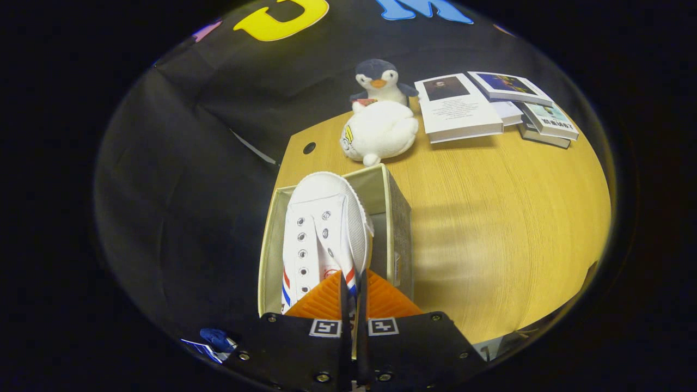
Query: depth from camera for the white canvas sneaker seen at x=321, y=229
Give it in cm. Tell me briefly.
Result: I'd estimate 14.8 cm.
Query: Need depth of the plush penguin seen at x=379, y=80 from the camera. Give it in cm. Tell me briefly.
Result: Estimated at 30.8 cm.
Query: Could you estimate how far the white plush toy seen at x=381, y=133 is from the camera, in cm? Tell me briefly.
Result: It's roughly 33.5 cm from the lens.
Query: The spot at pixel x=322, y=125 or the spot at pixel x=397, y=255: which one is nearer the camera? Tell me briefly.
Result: The spot at pixel x=397, y=255, it seems.
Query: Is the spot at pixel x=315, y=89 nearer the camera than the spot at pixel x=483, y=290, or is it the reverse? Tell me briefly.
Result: The spot at pixel x=483, y=290.
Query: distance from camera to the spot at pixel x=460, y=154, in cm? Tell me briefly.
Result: It's roughly 32.9 cm from the lens.
